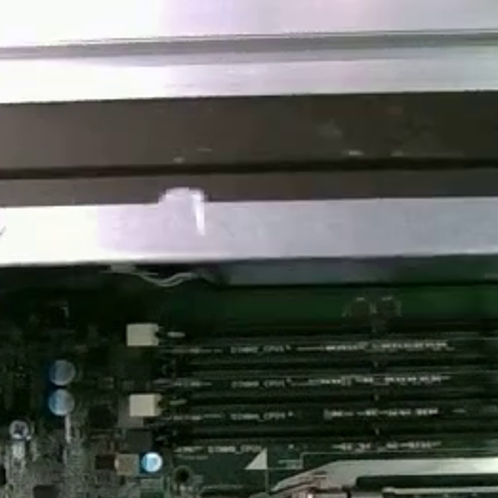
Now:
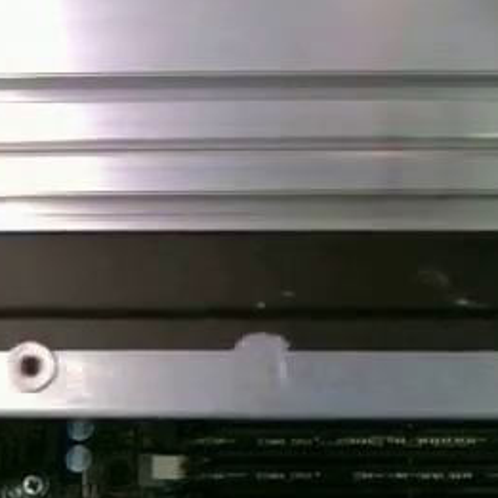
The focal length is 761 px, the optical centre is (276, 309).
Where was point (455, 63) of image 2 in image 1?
[416, 24]
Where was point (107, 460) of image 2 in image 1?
[90, 405]
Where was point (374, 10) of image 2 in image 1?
out of view
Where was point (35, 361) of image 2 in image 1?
out of view
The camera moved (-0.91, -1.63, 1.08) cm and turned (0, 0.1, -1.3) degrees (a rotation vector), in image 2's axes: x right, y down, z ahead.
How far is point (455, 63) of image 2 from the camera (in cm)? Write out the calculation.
Same point in image 1: (416, 24)
Lens distortion: small
With the camera's turn undone = (416, 24) rotated by (0, -0.1, 1.3) degrees = (421, 27)
Shift in y = 27 − 63 = -36 px
Pixels from centre = 27 − 309 = -282 px
Depth = (focal length × move down − pixels from centre × move ahead) / shift = (761 × (-1.63) − (-282) × 1.08) / (-36) = (-1240.43 − (-304.56)) / (-36) = -935.87 / (-36) = 26.0 cm
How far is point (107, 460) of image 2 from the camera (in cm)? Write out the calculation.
Same point in image 1: (90, 405)
Lens distortion: small
With the camera's turn undone = (90, 405) rotated by (0, -0.1, 1.3) degrees = (86, 401)
Shift in y = 401 − 460 = -59 px
Pixels from centre = 401 − 309 = 92 px
Depth = (focal length × move down − pixels from centre × move ahead) / shift = (761 × (-1.63) − 92 × 1.08) / (-59) = (-1240.43 − 99.36) / (-59) = -1339.79 / (-59) = 22.7 cm
